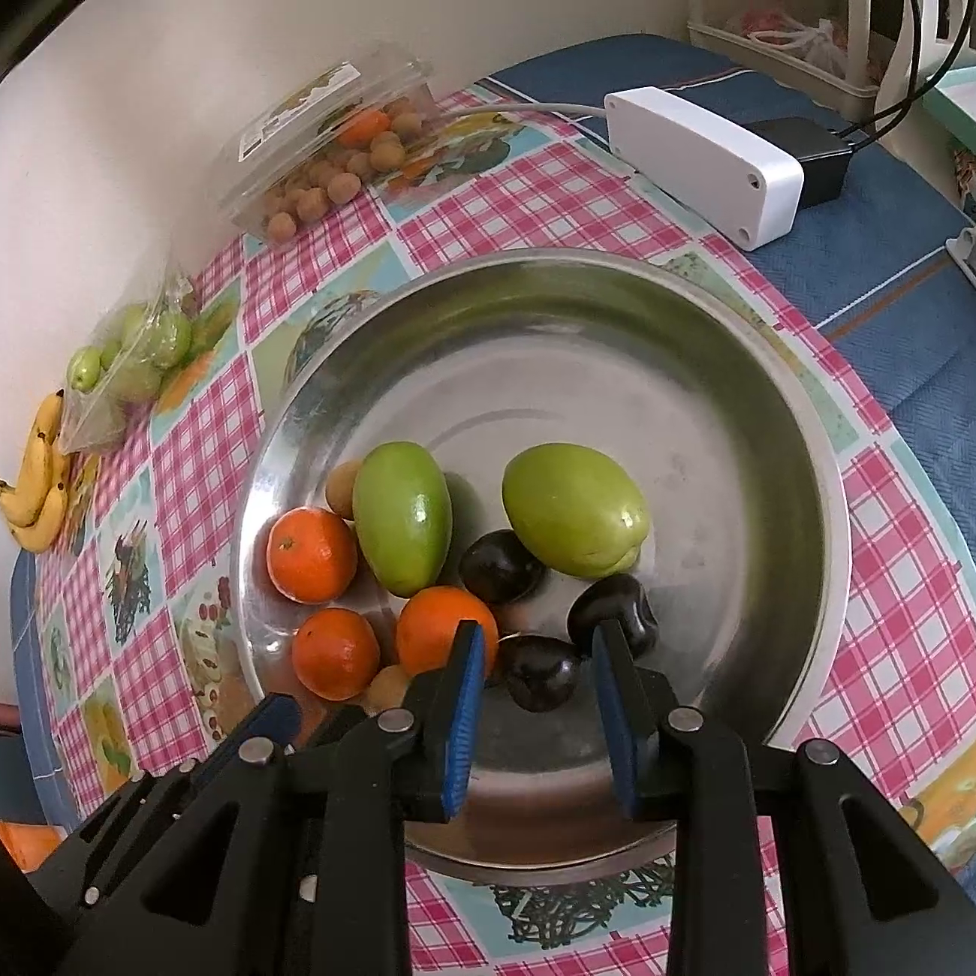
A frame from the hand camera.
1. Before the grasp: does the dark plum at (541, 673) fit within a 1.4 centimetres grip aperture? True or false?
False
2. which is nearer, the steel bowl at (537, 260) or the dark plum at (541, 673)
The dark plum is closer.
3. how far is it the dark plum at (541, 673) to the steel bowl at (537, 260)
Roughly 15.1 centimetres in a straight line.
